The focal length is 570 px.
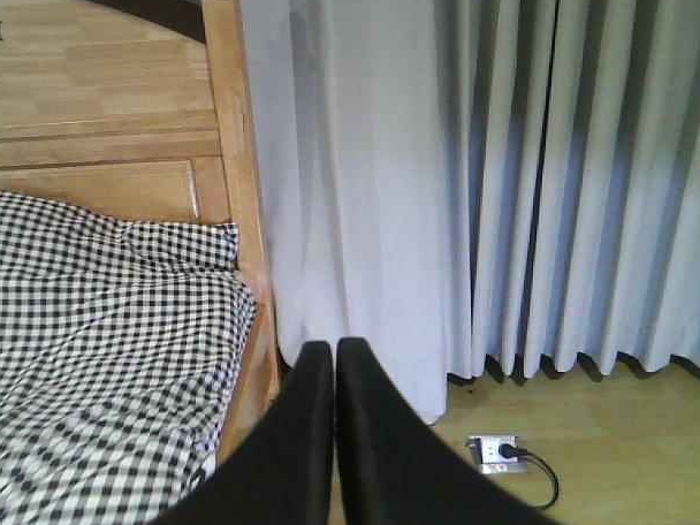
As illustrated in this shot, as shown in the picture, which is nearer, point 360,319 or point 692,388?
point 360,319

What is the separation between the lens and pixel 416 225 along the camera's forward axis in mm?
1247

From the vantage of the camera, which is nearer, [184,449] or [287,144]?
[184,449]

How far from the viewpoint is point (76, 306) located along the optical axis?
94.7cm

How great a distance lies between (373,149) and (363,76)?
0.150 m

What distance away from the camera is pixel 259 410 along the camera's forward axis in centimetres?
111.5

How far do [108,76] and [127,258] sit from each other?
13.27 inches

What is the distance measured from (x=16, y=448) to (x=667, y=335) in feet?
4.783

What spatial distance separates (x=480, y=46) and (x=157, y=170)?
73.3 centimetres

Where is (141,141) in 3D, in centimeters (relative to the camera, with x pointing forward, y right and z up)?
(107.7, -40.0, 23.3)

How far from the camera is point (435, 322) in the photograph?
51.60 inches

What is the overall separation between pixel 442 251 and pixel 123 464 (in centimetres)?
83.9

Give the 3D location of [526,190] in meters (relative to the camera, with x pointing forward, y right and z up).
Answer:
(1.329, 0.406, 0.167)

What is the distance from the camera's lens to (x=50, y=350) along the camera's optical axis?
0.889 meters

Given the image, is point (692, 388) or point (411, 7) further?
point (692, 388)

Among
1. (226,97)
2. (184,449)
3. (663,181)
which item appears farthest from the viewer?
(663,181)

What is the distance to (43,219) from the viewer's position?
40.68 inches

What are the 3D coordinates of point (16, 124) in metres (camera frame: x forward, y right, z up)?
(1.060, -0.631, 0.261)

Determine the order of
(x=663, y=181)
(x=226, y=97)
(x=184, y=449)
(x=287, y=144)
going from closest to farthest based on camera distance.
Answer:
(x=184, y=449)
(x=226, y=97)
(x=287, y=144)
(x=663, y=181)

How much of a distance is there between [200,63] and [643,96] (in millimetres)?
945

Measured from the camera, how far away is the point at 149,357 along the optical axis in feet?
2.800

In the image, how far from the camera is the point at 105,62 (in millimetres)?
1020

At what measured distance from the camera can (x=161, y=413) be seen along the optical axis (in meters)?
0.702
